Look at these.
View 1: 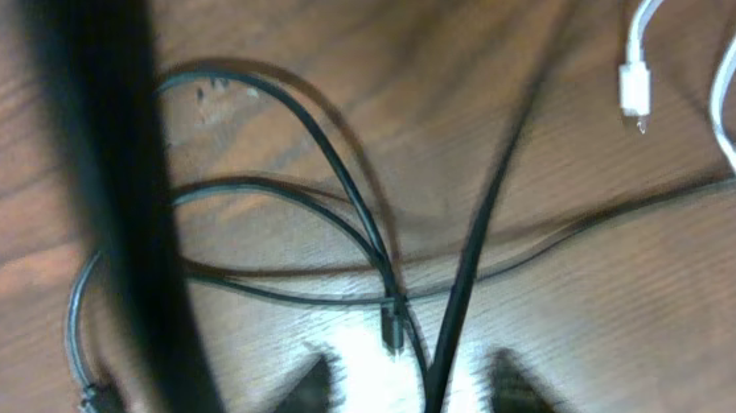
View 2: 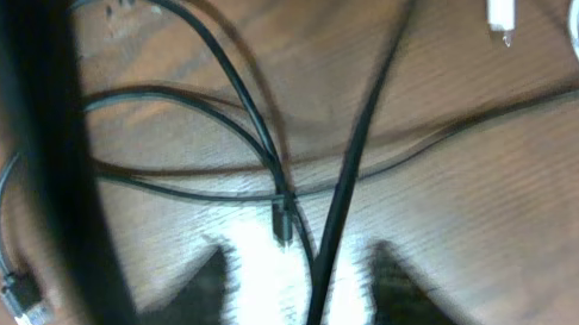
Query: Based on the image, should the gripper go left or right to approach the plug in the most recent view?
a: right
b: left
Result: b
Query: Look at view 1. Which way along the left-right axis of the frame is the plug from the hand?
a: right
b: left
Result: b
